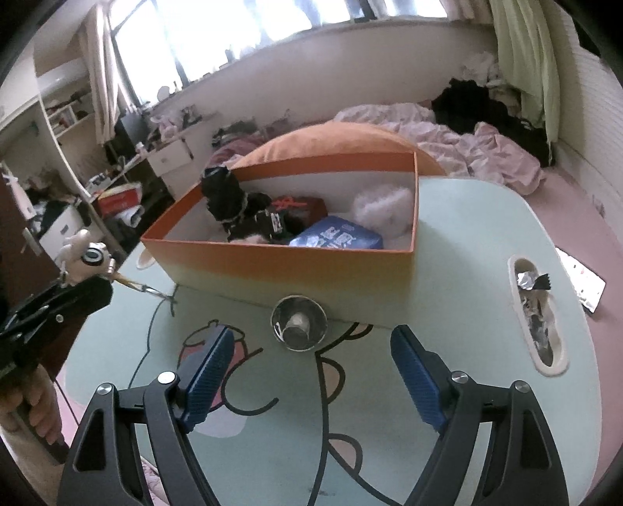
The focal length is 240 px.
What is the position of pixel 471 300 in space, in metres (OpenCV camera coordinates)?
(0.113, 0.025, 0.142)

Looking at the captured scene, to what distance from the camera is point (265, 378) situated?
5.70 inches

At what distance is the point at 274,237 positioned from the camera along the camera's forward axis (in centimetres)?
20.4

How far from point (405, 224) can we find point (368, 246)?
0.038 m

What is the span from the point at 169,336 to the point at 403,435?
20.6 centimetres

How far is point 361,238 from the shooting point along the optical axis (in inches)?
7.14

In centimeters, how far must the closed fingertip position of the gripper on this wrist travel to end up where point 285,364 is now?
4.0

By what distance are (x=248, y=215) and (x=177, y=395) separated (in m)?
0.208

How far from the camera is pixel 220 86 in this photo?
1195 millimetres

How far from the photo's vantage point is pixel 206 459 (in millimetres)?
107

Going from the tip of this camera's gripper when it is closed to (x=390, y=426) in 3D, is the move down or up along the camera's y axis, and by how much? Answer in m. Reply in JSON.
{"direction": "down", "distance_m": 0.052}

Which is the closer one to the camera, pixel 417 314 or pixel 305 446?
pixel 305 446

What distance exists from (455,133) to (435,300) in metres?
0.615

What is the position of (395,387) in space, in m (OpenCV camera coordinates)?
(0.049, 0.071, 0.121)

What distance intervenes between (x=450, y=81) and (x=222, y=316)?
1322 mm

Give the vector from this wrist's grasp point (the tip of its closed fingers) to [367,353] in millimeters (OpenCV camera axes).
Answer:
(34, 18, 11)

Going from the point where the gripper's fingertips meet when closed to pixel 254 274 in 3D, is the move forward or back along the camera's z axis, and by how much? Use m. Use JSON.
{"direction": "forward", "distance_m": 0.025}

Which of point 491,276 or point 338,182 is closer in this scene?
point 491,276

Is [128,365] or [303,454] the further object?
[128,365]

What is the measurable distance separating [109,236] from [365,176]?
2.035 m

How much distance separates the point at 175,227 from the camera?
23.5 centimetres

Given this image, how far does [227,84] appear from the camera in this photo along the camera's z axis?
1.177 meters

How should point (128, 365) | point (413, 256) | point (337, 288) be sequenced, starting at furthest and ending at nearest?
point (128, 365), point (337, 288), point (413, 256)

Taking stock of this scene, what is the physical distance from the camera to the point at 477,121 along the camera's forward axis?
640 mm

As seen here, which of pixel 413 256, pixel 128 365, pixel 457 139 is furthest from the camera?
pixel 457 139

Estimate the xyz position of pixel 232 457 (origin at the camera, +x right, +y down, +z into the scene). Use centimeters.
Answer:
(-5.0, 12.0, 10.8)

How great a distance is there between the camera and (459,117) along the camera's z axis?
672mm
